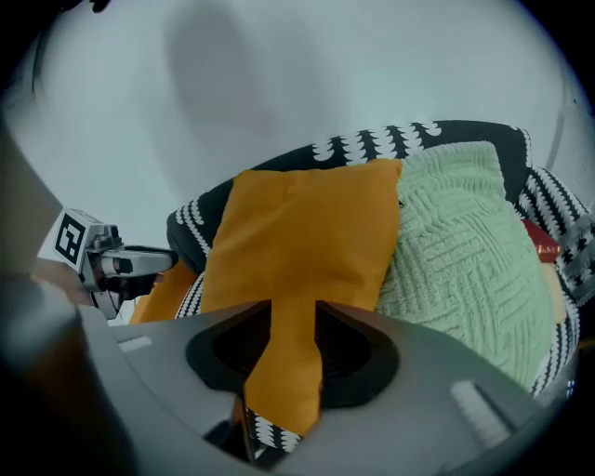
So how far away from us is the point at [190, 285] in this picture? [centimetres]
59.7
The orange pillow seen at [307, 232] is how far from the point at [184, 290]? [centimetres]
73.6
How far does the orange pillow seen at [307, 232] lie from the point of view of this shot? [centimetres]
18.6
closer one? the point at [184, 290] / the point at [200, 176]
point at [200, 176]
Distance between the point at [349, 250] and the point at [234, 208] please
[centimetres]
21.3
